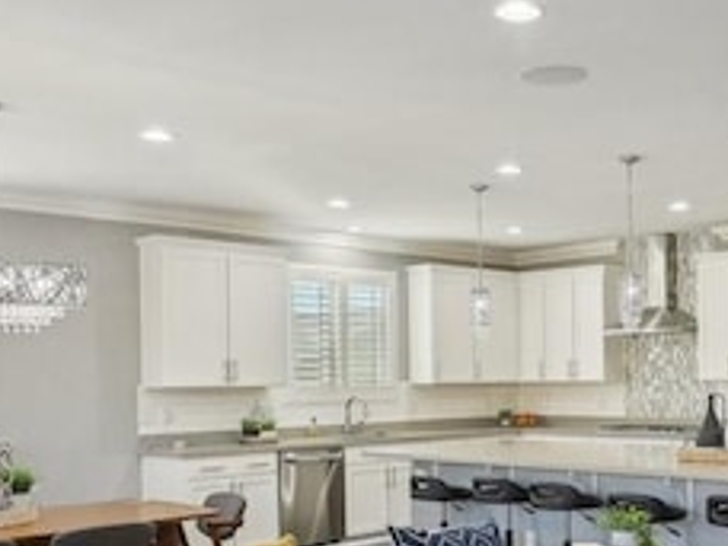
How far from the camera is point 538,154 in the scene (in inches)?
233

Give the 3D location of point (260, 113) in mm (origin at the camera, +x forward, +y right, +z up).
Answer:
(5252, -448, 749)

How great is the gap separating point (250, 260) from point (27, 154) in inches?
94.1

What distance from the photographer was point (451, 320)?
9.65m

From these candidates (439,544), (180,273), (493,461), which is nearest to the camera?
(439,544)

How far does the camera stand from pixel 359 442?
8817 millimetres

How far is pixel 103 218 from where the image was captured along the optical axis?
26.1ft

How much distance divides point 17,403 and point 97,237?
4.22 feet

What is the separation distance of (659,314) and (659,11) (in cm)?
365

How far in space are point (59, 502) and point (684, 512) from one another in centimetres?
439

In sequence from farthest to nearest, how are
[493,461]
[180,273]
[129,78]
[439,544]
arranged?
1. [180,273]
2. [493,461]
3. [129,78]
4. [439,544]

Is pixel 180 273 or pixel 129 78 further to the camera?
pixel 180 273

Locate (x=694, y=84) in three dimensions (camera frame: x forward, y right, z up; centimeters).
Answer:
(442, 145, 84)

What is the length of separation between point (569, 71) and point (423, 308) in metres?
5.39

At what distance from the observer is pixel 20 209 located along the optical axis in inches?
300

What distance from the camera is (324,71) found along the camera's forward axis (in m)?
4.50

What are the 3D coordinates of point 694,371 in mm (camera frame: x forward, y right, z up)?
(8764, 2936, -871)

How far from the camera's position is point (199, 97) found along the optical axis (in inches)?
197

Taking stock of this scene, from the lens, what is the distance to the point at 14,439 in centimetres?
742

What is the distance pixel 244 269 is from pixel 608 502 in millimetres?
3844

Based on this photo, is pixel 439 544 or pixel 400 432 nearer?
pixel 439 544

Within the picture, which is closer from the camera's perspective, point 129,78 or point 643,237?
point 129,78

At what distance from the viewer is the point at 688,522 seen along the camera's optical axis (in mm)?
5431
